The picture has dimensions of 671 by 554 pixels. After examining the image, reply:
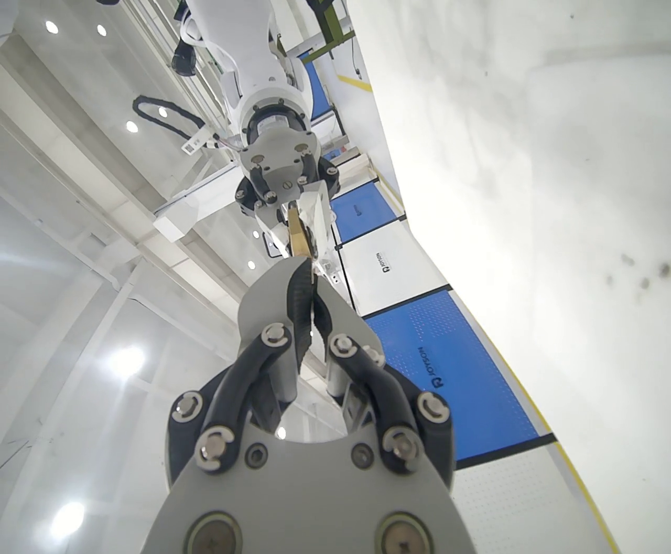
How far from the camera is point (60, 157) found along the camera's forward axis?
2743 mm

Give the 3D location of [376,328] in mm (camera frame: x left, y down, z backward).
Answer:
(-606, 498, -2578)

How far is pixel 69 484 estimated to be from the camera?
6.735ft

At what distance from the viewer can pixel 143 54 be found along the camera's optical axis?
12.387 feet

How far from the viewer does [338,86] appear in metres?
4.090

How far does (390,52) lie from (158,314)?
3.819 meters

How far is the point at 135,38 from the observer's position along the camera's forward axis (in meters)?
3.607

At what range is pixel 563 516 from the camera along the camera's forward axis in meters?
1.230

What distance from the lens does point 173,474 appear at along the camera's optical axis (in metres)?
0.059

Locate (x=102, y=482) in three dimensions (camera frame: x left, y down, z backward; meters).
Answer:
(2.179, 2.057, -2.298)

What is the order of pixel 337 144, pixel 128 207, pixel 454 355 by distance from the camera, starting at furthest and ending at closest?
1. pixel 337 144
2. pixel 128 207
3. pixel 454 355

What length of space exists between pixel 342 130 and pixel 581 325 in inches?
244.09

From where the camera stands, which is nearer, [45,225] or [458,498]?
[458,498]

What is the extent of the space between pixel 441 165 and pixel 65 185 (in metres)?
4.129

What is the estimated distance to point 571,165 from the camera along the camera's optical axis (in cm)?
16.5

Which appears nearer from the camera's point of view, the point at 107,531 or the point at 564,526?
the point at 564,526

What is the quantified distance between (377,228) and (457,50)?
11.321ft

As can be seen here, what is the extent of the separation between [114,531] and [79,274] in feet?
8.979

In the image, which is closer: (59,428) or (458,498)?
(458,498)

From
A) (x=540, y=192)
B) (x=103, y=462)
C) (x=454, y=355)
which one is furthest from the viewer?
(x=103, y=462)

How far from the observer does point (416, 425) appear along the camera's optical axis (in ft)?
0.225

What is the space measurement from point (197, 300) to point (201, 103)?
376.7 centimetres

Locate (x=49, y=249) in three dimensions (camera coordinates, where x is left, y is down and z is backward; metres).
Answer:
(2.834, -0.315, -2.460)
